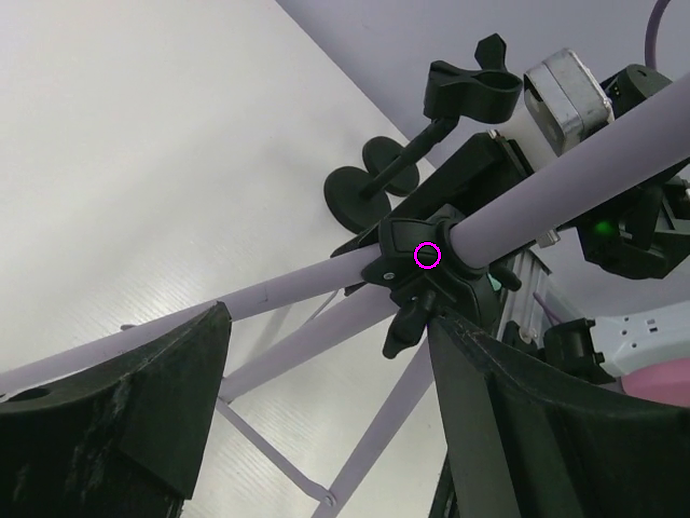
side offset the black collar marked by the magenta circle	right by 1.4in
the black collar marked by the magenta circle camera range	6.1in
